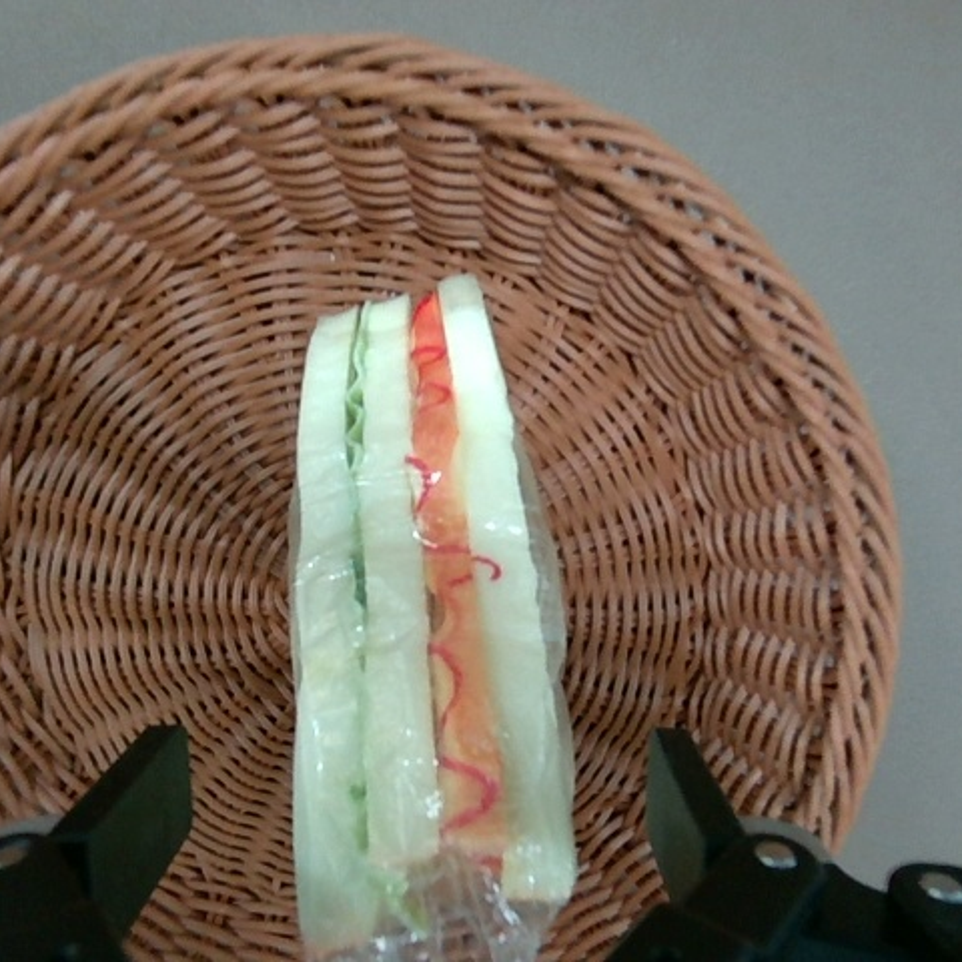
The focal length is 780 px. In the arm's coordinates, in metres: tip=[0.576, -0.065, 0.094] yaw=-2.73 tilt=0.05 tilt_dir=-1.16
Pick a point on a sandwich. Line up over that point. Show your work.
Sandwich: at (421, 644)
Going straight down, the gripper lands at: (424, 740)
Offset right in the image ≈ 0.001 m
Offset up in the image ≈ 0.026 m
Image right, in the arm's axes = (cos(yaw), sin(yaw)) = (cos(-2.73), sin(-2.73)) = (-0.916, -0.400)
Image up, in the arm's axes = (-sin(yaw), cos(yaw)) = (0.400, -0.916)
Move = offset right · image right + offset up · image up = 0.001 · (-0.916, -0.400) + 0.026 · (0.400, -0.916) = (0.009, -0.024) m
New position = tip + move = (0.576, -0.065) + (0.009, -0.024) = (0.585, -0.089) m
Length of the move = √(0.009² + (-0.024)²) = 0.026 m
Lined up to begin with (within 0.02 m)? 0.026 ≥ 0.02, so no
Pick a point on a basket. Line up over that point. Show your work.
Basket: at (696, 399)
Going straight down, the gripper lands at: (424, 740)
Offset right in the image ≈ 0.074 m
Offset up in the image ≈ 0.070 m
Image right, in the arm's axes = (cos(yaw), sin(yaw)) = (cos(-2.73), sin(-2.73)) = (-0.916, -0.400)
Image up, in the arm's axes = (-sin(yaw), cos(yaw)) = (0.400, -0.916)
Move = offset right · image right + offset up · image up = 0.074 · (-0.916, -0.400) + 0.070 · (0.400, -0.916) = (-0.040, -0.094) m
New position = tip + move = (0.576, -0.065) + (-0.040, -0.094) = (0.536, -0.159) m
Length of the move = √((-0.040)² + (-0.094)²) = 0.102 m
Lined up to begin with (within 0.02 m)? 0.102 ≥ 0.02, so no
